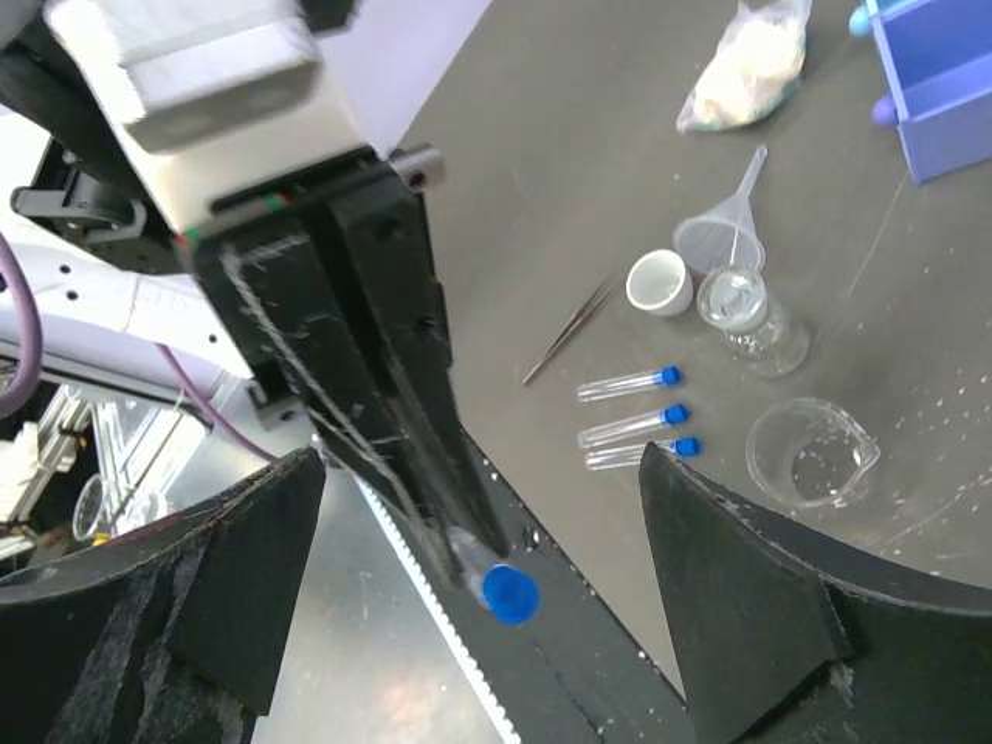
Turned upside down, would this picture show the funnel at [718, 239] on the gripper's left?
Yes
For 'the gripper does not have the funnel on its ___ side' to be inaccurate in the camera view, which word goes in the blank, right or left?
Right
